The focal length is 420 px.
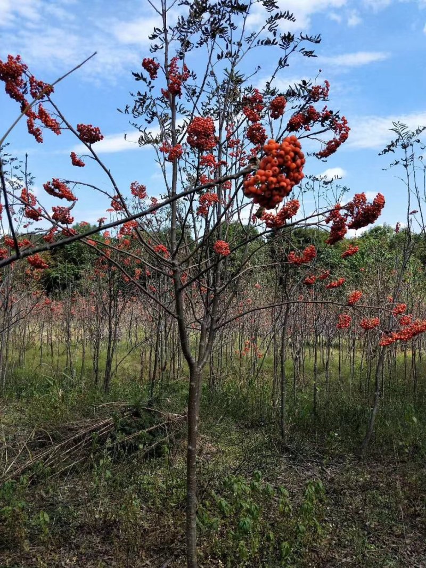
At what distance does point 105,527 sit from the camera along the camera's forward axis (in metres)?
3.31

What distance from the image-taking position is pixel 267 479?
13.5 feet

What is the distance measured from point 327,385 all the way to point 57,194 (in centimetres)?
568

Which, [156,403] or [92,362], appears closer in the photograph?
[156,403]

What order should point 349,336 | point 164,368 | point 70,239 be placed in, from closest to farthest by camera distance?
point 70,239
point 164,368
point 349,336

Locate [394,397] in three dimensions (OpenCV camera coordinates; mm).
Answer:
(2985, 1870, 6883)

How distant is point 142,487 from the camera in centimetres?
379

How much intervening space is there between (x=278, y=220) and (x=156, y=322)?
5008 mm

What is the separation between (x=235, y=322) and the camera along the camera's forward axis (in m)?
9.42

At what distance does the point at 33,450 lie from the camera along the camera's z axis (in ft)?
14.9

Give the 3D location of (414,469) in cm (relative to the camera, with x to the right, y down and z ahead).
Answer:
(203, 187, 421)

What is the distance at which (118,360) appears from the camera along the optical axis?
10.6 metres

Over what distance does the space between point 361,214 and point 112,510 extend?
2.98 metres

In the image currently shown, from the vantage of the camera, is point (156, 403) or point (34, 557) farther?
point (156, 403)

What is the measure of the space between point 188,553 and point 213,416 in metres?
3.21

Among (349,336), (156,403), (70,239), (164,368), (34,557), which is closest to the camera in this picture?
(70,239)

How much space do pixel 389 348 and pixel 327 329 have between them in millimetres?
1323

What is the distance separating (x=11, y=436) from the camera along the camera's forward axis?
16.0ft

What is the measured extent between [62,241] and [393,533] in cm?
353

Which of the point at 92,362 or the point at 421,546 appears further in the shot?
the point at 92,362

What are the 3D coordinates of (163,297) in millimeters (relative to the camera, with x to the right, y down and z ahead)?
(-886, 239, 7543)

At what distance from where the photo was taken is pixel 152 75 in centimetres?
312

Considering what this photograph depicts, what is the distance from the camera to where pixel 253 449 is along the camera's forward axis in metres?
4.68
